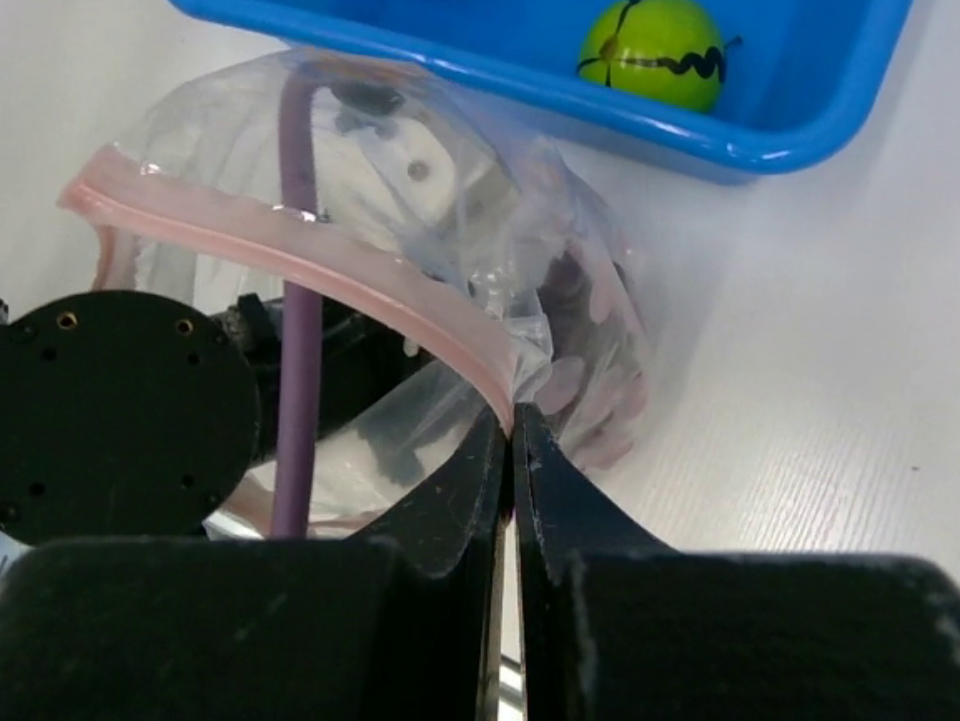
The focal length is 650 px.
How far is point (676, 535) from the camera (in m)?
0.380
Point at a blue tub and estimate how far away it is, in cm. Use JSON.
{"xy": [536, 14], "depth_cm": 44.5}
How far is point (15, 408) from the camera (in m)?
0.140
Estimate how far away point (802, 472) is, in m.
0.370
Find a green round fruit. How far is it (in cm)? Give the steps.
Pixel: (654, 47)
Edges: (594, 26), (725, 64)
Apparent size = √((725 - 594)² + (64 - 26)²) = 136 px
True size ≈ 7.4 cm
Distance from the camera = focal length × true size / apparent size = 650 × 7.4 / 136 = 35.4 cm
